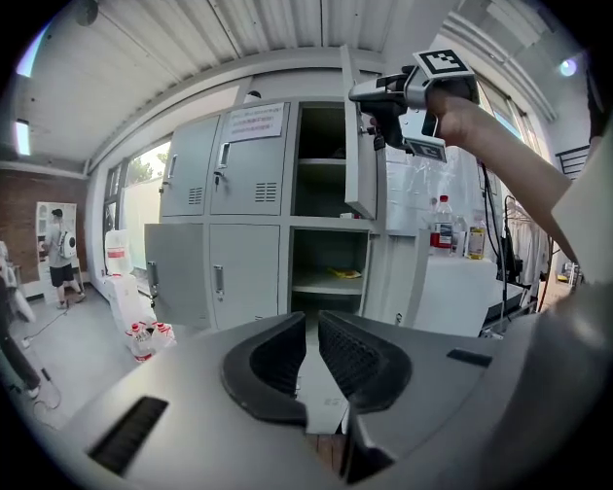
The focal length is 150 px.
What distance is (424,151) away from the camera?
147 millimetres

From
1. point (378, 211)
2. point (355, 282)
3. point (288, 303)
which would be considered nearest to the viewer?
point (378, 211)

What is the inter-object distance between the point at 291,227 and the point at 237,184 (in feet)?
0.775

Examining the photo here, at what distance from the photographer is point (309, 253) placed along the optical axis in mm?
822

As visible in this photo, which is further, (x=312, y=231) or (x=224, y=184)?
(x=312, y=231)

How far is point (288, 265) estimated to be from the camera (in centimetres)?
45.4

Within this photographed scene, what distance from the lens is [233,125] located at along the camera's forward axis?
1.398 ft

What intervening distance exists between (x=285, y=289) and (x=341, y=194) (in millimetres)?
562

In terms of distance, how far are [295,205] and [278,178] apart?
101 mm

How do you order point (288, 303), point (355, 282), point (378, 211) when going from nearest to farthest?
point (378, 211), point (288, 303), point (355, 282)

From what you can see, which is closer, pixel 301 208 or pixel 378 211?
pixel 378 211

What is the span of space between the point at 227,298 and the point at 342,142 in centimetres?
84.4

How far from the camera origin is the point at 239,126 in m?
0.424

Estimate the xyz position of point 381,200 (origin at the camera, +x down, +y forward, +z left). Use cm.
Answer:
(-13.5, 40.9, -23.0)

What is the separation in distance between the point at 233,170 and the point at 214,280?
1.307 ft

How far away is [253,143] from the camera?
0.427 metres

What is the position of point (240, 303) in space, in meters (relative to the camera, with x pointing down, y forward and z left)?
(0.211, 0.479, 0.234)

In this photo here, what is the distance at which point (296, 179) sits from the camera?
0.437 meters

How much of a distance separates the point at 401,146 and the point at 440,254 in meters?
0.451

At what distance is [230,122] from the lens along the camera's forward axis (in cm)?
42.6

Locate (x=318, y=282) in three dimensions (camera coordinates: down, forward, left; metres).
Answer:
(0.147, 0.565, -0.048)

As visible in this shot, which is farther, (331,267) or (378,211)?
(331,267)

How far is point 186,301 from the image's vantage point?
469 mm
